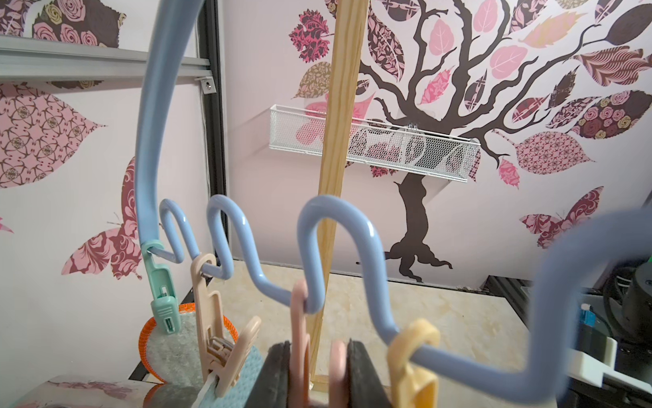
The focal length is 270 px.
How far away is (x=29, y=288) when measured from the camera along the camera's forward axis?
268 millimetres

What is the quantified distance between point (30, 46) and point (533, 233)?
0.954 meters

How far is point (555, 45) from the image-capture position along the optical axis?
0.551m

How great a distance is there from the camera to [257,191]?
707 mm

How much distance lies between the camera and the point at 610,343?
262 millimetres

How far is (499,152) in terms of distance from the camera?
0.636 metres

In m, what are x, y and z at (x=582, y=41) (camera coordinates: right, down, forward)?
(0.496, -0.293, 0.548)

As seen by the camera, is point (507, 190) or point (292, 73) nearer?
point (292, 73)

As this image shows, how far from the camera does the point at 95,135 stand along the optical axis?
0.332 meters

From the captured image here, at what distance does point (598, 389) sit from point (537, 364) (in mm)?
343

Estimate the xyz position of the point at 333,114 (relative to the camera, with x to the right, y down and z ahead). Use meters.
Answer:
(0.006, -0.078, 0.254)

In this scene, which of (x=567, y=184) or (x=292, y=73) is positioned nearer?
(x=292, y=73)

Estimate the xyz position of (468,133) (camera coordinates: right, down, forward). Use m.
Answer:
(0.318, -0.148, 0.621)

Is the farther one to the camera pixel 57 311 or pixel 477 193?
pixel 477 193

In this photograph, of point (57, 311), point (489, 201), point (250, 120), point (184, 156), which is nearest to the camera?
point (57, 311)

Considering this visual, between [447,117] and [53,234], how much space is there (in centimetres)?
69.2

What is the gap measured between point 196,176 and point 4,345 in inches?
15.93

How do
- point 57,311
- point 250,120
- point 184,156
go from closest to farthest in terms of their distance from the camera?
point 57,311
point 184,156
point 250,120

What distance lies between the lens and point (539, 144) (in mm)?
626

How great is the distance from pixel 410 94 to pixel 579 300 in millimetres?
594

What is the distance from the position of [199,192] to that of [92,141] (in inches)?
11.93

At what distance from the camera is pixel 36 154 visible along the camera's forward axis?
0.871ft

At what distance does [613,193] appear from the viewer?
0.666 metres
